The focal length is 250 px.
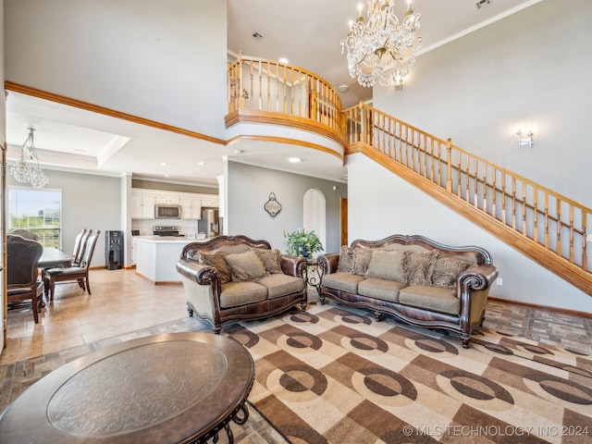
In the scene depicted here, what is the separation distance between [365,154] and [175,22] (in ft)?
12.8

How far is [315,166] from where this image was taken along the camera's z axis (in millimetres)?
5875

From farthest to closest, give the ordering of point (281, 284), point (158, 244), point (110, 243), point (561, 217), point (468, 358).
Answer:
point (110, 243) → point (158, 244) → point (561, 217) → point (281, 284) → point (468, 358)

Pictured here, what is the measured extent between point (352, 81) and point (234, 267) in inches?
255

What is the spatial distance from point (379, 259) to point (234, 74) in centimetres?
385

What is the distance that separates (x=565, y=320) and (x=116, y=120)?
250 inches

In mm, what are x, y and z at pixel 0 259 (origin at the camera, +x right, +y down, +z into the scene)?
(-2758, 350, 2354)

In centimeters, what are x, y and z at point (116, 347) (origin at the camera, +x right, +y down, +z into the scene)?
(-112, 78, 156)

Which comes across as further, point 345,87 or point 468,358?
point 345,87

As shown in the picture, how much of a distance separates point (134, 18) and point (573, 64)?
6703 mm

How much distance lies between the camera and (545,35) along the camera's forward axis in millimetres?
4348

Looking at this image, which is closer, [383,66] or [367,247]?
[383,66]

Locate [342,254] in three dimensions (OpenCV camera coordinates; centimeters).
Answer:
(74, 52, 399)

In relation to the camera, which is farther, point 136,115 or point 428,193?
point 428,193

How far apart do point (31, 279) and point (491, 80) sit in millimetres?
7979

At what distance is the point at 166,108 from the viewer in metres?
3.63

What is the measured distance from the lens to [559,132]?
4188 mm

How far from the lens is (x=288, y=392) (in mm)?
1834

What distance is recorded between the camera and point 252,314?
3.01 meters

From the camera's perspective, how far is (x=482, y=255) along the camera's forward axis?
3.13 m

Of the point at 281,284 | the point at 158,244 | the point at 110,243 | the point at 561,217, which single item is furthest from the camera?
the point at 110,243

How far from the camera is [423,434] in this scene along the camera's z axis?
58.2 inches

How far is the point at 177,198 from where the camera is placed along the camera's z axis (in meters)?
7.95
